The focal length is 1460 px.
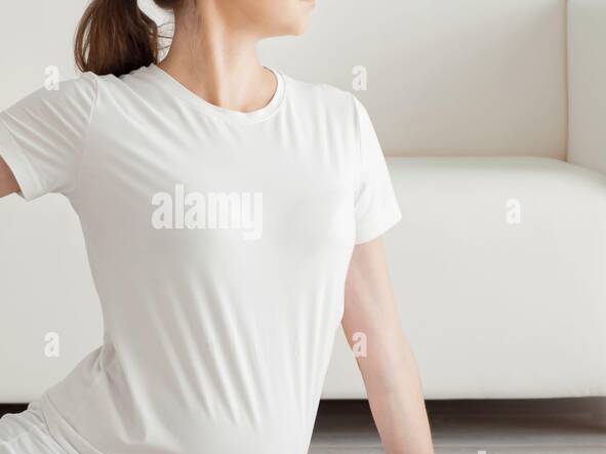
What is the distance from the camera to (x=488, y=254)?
2.25m

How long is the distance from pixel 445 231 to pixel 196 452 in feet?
3.06

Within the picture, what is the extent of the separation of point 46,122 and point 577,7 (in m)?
1.45

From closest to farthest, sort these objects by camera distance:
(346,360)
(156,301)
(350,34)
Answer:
(156,301) → (346,360) → (350,34)

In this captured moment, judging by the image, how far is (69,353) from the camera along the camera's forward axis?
2.20m

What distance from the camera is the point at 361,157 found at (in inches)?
59.3

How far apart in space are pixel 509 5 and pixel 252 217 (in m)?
1.45

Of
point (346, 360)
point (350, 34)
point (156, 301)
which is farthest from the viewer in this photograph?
point (350, 34)

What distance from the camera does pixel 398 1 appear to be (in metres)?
2.74

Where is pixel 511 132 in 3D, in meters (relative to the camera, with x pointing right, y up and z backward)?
(0.38, 0.17, -2.73)

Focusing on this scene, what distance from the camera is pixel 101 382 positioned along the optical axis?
4.67ft

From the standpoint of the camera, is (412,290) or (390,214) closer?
(390,214)

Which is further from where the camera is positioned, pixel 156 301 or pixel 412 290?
pixel 412 290

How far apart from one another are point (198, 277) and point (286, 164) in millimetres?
145

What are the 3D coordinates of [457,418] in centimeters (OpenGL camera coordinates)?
(26, -32, -248)

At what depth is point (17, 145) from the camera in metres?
1.41

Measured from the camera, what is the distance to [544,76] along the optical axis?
2726mm

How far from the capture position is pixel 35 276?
2.19 meters

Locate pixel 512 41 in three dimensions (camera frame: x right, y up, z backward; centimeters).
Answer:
(38, 34, -273)

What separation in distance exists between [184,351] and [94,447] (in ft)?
0.44

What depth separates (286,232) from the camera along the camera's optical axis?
141 centimetres

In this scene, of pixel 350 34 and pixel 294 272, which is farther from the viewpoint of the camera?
pixel 350 34

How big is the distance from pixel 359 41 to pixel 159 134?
136 centimetres
